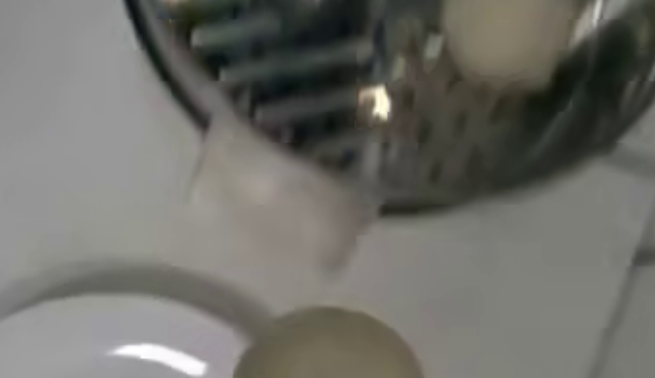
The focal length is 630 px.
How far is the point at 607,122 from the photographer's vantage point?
12.70 inches

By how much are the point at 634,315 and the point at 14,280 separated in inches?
20.23

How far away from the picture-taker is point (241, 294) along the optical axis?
47.4cm

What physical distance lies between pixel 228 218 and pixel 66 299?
0.130 meters

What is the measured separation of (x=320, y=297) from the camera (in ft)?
1.607

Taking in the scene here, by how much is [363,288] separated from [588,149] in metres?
0.229

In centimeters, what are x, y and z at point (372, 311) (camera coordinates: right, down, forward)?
(3.6, 9.8, 50.0)

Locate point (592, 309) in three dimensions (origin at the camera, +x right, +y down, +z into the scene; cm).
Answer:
(23.1, 10.6, 55.2)

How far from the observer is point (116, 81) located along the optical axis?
0.469 metres

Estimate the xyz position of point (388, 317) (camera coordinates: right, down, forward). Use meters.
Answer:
(0.048, 0.103, 0.503)

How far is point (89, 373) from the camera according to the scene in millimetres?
430

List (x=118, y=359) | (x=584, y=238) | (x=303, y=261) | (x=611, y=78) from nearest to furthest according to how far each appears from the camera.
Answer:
(x=611, y=78) < (x=118, y=359) < (x=303, y=261) < (x=584, y=238)

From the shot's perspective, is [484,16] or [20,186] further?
[20,186]

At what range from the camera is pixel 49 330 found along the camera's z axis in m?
0.418

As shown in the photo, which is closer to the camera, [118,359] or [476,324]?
[118,359]

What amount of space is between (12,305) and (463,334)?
34.9cm

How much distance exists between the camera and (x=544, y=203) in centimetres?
55.1

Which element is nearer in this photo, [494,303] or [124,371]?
[124,371]

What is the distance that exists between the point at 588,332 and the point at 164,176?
0.382 meters

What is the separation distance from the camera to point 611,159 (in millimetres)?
575

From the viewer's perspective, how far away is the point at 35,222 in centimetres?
44.2

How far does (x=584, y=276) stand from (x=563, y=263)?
0.94 inches

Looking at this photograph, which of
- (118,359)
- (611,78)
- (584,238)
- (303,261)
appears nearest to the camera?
(611,78)
